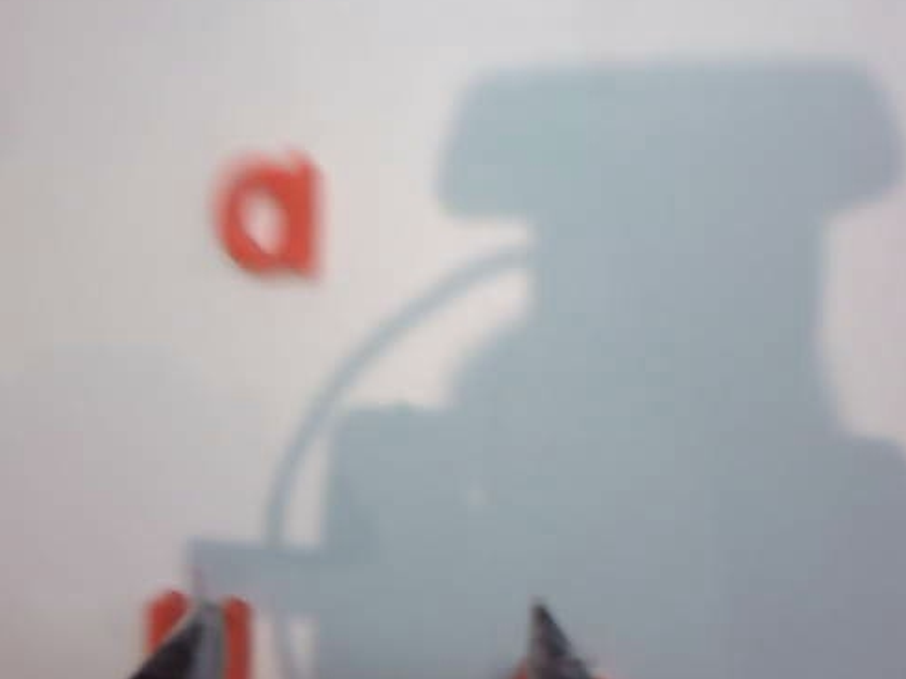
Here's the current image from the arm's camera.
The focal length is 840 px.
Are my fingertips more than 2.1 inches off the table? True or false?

true

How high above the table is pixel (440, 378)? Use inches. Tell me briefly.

It's 0.0 inches up.

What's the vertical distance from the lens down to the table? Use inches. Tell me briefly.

It's 6.6 inches up.

